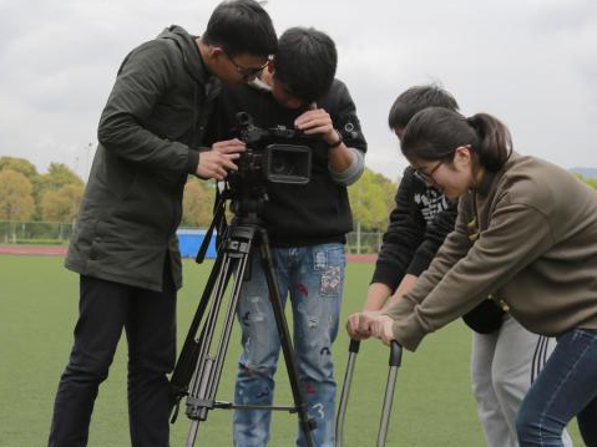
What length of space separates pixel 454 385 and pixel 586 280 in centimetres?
454

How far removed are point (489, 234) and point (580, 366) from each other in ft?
1.67

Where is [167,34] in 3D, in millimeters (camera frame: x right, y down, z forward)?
(-469, -680, 3342)

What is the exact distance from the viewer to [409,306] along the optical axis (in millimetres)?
3351

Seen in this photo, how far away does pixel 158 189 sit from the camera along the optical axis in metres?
3.31

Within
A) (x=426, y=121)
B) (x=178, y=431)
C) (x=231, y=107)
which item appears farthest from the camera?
(x=178, y=431)

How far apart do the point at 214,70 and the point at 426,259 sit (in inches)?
49.5

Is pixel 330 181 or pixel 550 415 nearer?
pixel 550 415

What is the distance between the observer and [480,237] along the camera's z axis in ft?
10.1

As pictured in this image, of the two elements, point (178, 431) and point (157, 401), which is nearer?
point (157, 401)

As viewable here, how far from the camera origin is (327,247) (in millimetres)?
3675

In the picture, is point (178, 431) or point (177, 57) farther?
point (178, 431)

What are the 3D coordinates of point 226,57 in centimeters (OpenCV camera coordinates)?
(-25, -57, 321)

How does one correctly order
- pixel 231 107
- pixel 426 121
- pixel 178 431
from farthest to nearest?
pixel 178 431
pixel 231 107
pixel 426 121

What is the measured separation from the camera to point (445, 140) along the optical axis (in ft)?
9.91

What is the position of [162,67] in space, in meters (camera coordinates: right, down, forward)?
(-0.47, -0.54, 3.24)

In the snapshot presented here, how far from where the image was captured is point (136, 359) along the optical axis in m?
3.47

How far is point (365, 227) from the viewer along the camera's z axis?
76.0 meters

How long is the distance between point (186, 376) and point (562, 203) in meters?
1.45

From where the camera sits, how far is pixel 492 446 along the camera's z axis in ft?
13.3

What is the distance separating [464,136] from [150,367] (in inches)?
55.7

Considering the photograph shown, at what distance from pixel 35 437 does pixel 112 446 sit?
463mm

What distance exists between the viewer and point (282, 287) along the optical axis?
3683 mm
